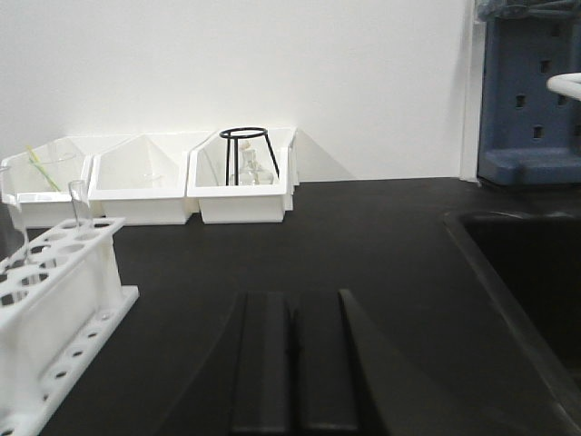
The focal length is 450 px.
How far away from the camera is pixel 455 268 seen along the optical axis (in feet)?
1.782

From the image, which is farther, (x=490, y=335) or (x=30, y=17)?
(x=30, y=17)

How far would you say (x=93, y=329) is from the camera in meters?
0.445

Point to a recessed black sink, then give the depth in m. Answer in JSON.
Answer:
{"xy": [531, 273], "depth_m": 0.693}

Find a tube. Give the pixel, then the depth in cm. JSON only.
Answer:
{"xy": [80, 207], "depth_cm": 45.0}

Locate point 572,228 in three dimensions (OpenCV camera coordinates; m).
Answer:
(0.415, 0.036, 0.666)

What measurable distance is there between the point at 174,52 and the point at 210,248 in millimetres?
424

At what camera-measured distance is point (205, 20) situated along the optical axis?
83.2cm

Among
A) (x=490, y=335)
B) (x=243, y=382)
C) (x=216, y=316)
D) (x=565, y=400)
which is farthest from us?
(x=216, y=316)

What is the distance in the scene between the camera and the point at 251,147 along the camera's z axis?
0.763 m

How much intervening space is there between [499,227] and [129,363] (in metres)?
0.544

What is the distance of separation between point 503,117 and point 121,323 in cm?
71.3

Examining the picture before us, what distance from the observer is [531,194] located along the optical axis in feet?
2.465

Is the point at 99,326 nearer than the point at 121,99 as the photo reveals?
Yes

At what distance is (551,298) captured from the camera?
2.288 feet

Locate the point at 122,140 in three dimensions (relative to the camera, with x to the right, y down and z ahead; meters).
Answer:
(-0.338, -0.128, 0.912)

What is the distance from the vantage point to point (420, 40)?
2.664 feet

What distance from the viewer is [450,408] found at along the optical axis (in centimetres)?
6.9

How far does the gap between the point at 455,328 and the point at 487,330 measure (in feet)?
0.093
